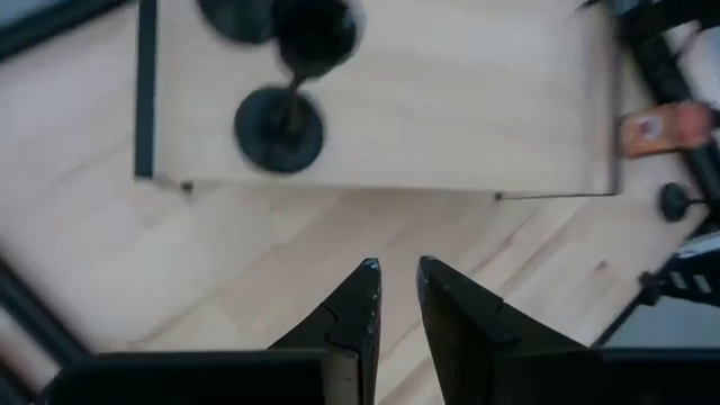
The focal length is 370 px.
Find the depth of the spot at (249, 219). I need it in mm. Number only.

416

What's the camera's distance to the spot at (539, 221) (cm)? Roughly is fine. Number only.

55

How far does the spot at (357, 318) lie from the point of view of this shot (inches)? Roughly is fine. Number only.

3

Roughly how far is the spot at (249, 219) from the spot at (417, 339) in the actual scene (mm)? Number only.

264

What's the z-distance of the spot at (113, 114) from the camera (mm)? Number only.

373

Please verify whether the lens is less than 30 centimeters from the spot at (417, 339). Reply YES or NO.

NO

